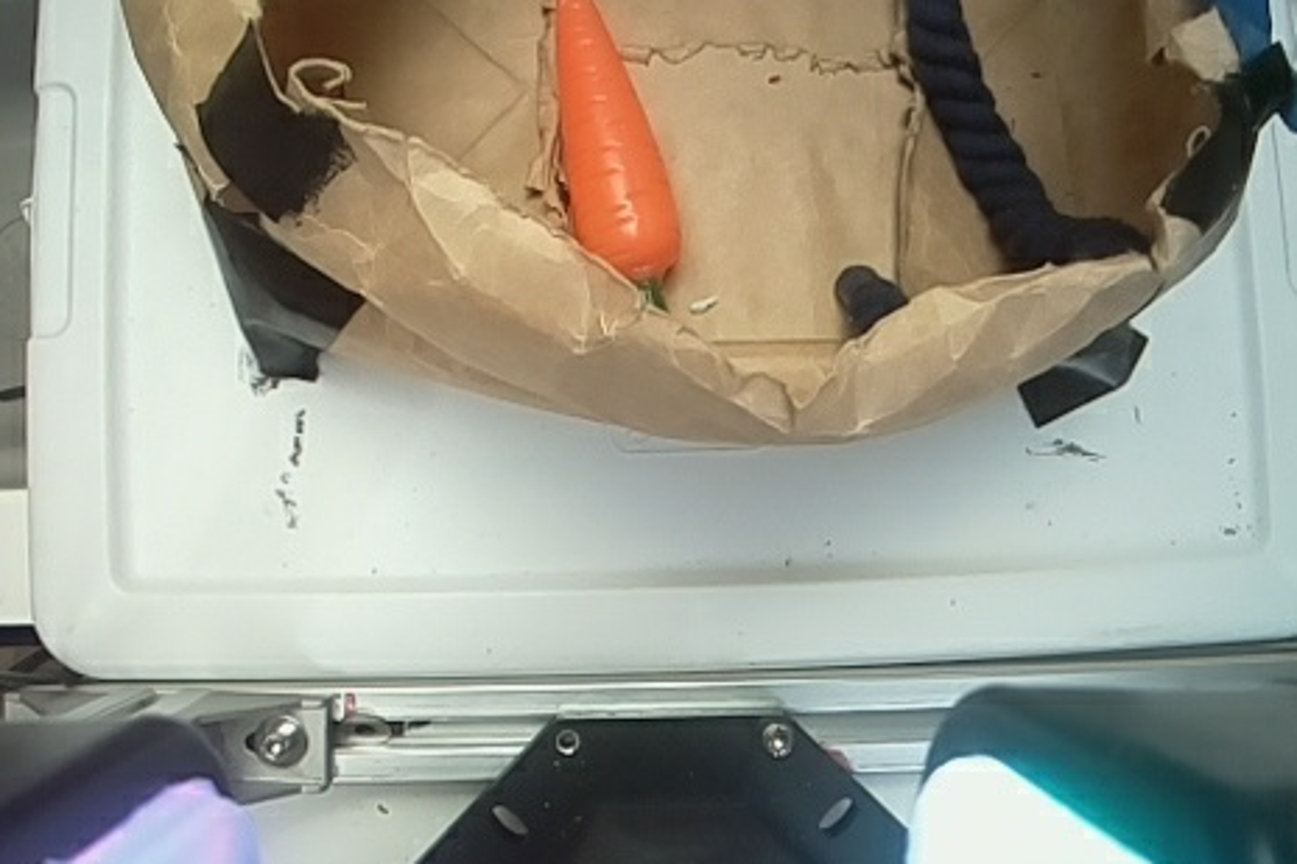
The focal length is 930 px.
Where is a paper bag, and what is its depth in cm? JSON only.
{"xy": [334, 15], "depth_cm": 29.2}
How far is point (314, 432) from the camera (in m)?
0.29
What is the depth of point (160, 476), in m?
0.29
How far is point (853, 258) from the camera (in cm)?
27.5
